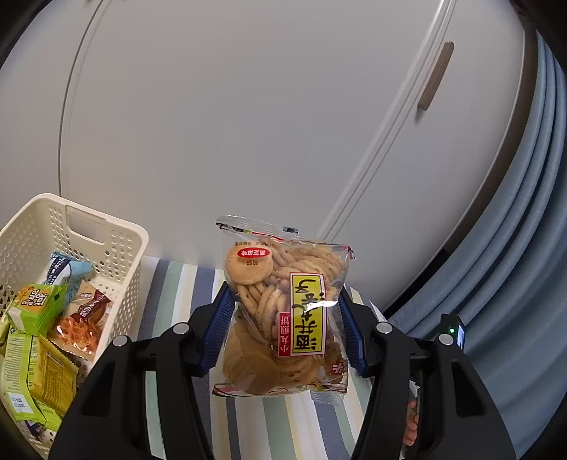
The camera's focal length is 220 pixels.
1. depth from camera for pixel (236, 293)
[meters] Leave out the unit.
0.101
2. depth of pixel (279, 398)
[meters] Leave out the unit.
0.221
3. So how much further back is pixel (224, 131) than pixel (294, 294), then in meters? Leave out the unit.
0.148
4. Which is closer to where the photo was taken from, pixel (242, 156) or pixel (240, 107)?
pixel (240, 107)
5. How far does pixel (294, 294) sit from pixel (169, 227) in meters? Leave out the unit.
0.270
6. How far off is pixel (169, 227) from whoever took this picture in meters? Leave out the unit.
0.297
